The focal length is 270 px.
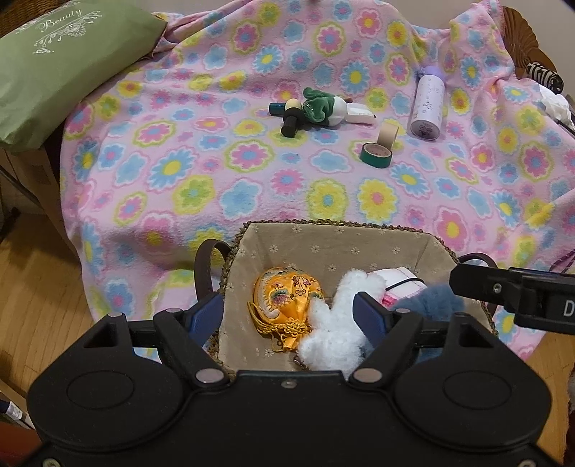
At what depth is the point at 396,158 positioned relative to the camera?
39.7 centimetres

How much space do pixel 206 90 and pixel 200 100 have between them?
4.0 centimetres

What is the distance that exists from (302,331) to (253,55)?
21.10 inches

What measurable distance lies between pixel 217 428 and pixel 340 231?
263 mm

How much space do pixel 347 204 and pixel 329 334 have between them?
154 mm

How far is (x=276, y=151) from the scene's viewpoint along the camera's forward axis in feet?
1.23

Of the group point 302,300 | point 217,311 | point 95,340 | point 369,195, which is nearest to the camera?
point 95,340

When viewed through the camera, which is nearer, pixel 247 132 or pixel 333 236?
pixel 333 236

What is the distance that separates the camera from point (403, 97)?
0.49 metres

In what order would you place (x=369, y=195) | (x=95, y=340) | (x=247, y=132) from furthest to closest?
1. (x=247, y=132)
2. (x=369, y=195)
3. (x=95, y=340)

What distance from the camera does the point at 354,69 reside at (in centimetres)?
47.8

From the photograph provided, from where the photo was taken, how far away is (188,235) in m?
0.29

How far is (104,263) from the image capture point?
28.6 centimetres

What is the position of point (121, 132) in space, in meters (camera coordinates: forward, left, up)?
(0.362, 0.286, 0.172)

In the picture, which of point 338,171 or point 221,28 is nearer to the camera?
point 338,171

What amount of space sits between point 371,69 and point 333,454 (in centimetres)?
60.8

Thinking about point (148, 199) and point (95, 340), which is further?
point (148, 199)

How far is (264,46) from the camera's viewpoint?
18.43 inches

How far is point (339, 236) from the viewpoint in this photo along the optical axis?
29.4cm

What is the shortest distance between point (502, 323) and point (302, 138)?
0.43 m

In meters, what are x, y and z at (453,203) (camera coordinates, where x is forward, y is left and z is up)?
(0.334, -0.236, 0.045)

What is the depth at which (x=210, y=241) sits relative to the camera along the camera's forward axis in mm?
209

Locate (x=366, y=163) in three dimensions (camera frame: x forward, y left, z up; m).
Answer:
(0.375, -0.112, 0.103)
